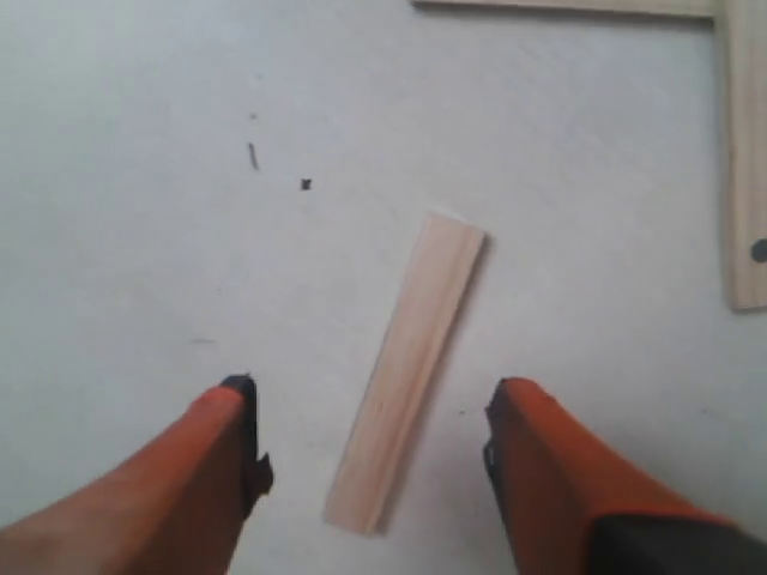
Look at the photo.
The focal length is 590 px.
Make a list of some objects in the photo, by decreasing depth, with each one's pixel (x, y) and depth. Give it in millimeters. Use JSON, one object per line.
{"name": "wooden stick", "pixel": [444, 258], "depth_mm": 183}
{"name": "wooden stick", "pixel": [743, 23], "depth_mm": 164}

